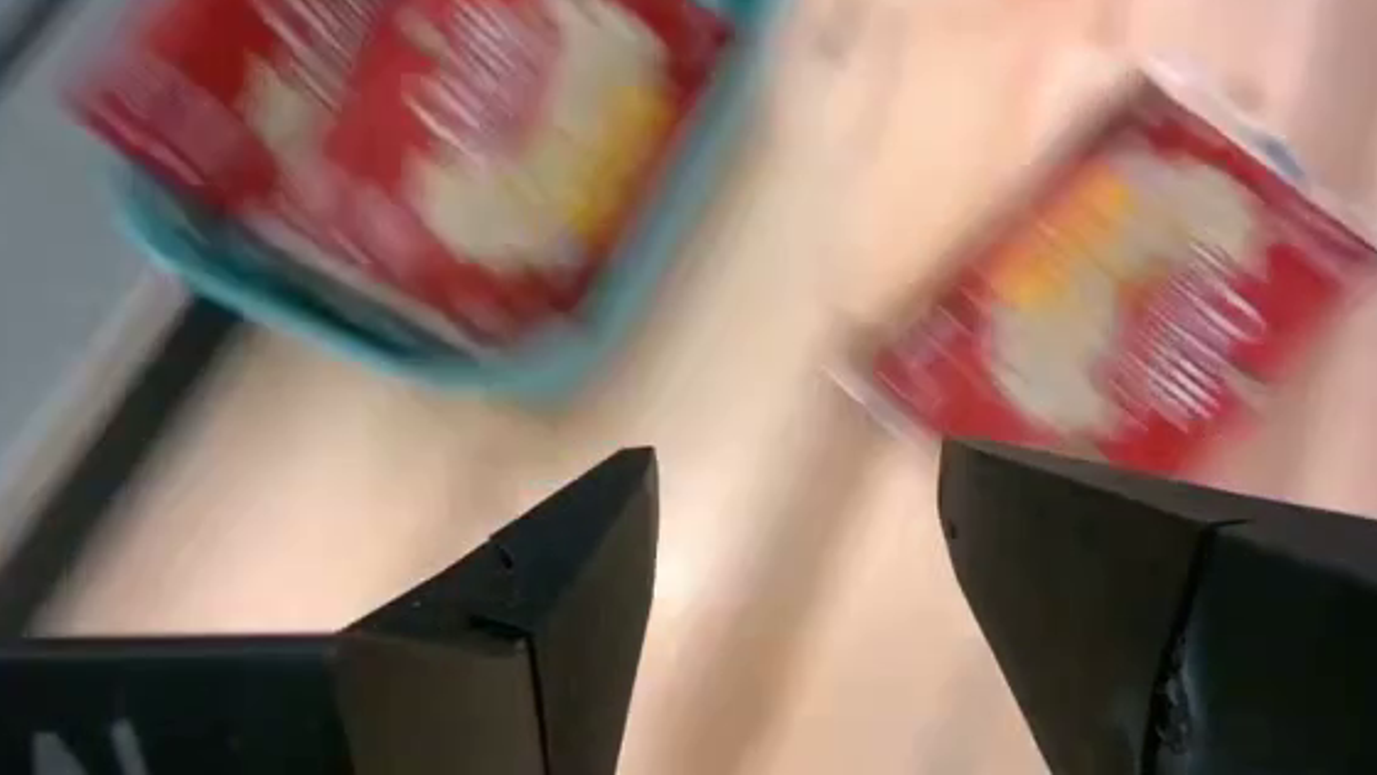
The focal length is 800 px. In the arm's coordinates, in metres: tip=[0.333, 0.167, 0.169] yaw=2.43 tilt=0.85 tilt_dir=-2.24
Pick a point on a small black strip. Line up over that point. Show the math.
Small black strip: pixel (8, 604)
Spot straight below the gripper: (782, 647)
Offset right in the picture ≈ -0.241 m
Offset up in the picture ≈ 0.011 m
Picture right, in the arm's axes = (cos(yaw), sin(yaw)) = (cos(2.43), sin(2.43)) = (-0.757, 0.653)
Picture up, in the arm's axes = (-sin(yaw), cos(yaw)) = (-0.653, -0.757)
Move = offset right × picture right + offset up × picture up = -0.241 × (-0.757, 0.653) + 0.011 × (-0.653, -0.757) = (0.175, -0.166) m
Target = tip + move = (0.333, 0.167) + (0.175, -0.166) = (0.508, 0.001) m
Distance to move = √(0.175² + (-0.166)²) = 0.241 m
Lined up already (within 0.02 m)? 0.241 ≥ 0.02, so no
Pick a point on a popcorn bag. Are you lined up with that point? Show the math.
Popcorn bag: pixel (1112, 330)
Spot straight below the gripper: (782, 647)
Offset right in the picture ≈ 0.112 m
Offset up in the picture ≈ 0.094 m
Picture right, in the arm's axes = (cos(yaw), sin(yaw)) = (cos(2.43), sin(2.43)) = (-0.757, 0.653)
Picture up, in the arm's axes = (-sin(yaw), cos(yaw)) = (-0.653, -0.757)
Move = offset right × picture right + offset up × picture up = 0.112 × (-0.757, 0.653) + 0.094 × (-0.653, -0.757) = (-0.146, 0.002) m
Target = tip + move = (0.333, 0.167) + (-0.146, 0.002) = (0.187, 0.169) m
Distance to move = √((-0.146)² + 0.002²) = 0.146 m
Lined up (within 0.02 m)? 0.146 ≥ 0.02, so no
